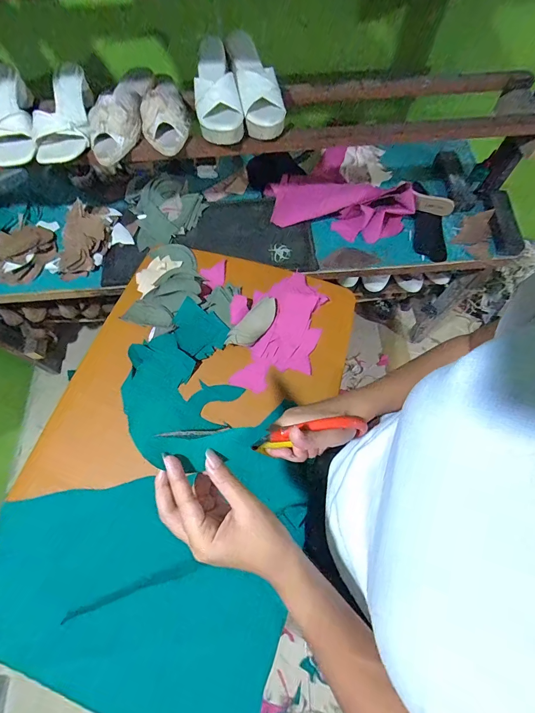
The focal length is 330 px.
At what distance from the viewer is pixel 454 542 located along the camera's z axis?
0.206 meters

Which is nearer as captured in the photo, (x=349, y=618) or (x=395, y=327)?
(x=349, y=618)

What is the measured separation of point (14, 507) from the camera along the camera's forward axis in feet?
1.775

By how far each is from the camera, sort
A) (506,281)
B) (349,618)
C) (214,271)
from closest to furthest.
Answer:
(349,618) → (214,271) → (506,281)

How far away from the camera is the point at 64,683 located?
0.451 m

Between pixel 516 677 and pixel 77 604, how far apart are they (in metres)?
0.558

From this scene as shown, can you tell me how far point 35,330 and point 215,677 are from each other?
1.220 metres

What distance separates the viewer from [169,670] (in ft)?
1.551

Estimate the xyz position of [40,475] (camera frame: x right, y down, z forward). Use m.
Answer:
(-0.397, 0.208, 0.573)

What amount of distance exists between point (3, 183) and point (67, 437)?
789 mm

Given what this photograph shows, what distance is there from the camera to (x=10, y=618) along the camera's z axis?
1.522ft

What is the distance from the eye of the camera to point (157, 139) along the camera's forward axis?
63.1cm

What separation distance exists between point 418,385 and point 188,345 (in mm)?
459

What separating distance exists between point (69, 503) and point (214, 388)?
0.994 feet

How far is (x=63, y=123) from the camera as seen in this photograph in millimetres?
632

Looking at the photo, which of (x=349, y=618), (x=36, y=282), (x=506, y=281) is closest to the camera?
(x=349, y=618)

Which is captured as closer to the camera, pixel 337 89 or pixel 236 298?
pixel 236 298

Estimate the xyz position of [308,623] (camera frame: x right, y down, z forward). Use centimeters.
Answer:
(3.3, 21.5, 26.5)

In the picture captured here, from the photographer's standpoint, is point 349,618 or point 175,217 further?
point 175,217

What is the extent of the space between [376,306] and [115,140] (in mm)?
1192

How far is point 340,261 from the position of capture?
0.873m

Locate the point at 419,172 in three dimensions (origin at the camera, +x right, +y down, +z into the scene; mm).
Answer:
(479, -579, 1033)

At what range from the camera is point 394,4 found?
573mm
